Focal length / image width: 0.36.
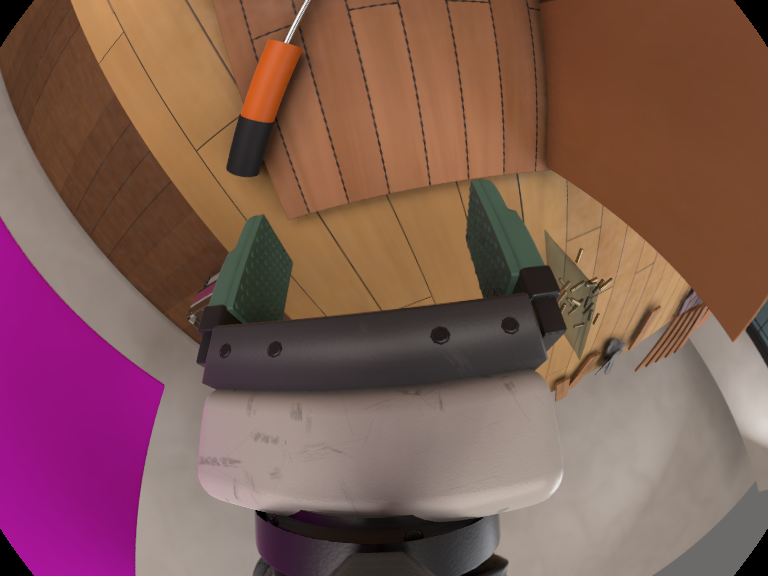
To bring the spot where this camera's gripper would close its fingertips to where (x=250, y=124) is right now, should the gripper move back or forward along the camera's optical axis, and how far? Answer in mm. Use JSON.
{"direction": "forward", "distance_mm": 75}

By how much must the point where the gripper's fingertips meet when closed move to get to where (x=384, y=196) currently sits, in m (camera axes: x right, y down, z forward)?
(0.007, -0.085, 0.205)

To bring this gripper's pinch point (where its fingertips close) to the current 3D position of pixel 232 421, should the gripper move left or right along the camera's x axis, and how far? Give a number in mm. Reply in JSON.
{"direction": "left", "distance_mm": 32}

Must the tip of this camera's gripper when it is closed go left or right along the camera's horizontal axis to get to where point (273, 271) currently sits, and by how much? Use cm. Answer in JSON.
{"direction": "left", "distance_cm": 4.6}

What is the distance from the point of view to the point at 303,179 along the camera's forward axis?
28.6cm

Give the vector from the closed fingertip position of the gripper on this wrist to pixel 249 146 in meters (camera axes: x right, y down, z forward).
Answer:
(-0.123, -0.107, 0.090)

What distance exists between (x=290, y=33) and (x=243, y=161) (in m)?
0.136

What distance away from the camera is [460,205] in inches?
13.82

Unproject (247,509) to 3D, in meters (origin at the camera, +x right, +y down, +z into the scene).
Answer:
(-0.932, 1.512, 1.264)

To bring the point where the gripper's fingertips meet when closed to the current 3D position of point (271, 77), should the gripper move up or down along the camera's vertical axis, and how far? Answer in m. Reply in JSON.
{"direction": "up", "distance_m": 0.158}

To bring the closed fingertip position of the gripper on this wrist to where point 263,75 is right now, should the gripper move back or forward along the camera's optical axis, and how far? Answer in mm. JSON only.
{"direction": "forward", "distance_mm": 48}

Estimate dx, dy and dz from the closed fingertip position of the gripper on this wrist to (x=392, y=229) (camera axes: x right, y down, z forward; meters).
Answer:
(0.018, -0.049, 0.239)

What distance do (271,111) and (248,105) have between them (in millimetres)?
24

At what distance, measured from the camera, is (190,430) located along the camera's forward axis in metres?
1.224

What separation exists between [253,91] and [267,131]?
0.147ft

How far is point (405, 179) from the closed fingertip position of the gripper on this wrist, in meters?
0.202

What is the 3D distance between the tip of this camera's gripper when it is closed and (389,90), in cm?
20.1

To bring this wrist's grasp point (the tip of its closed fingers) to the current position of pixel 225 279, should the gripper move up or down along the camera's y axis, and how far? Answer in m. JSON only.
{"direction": "down", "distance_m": 0.027}

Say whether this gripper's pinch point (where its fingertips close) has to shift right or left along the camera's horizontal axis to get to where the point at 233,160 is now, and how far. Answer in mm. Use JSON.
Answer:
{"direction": "left", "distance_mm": 144}

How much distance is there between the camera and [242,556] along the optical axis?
965 millimetres
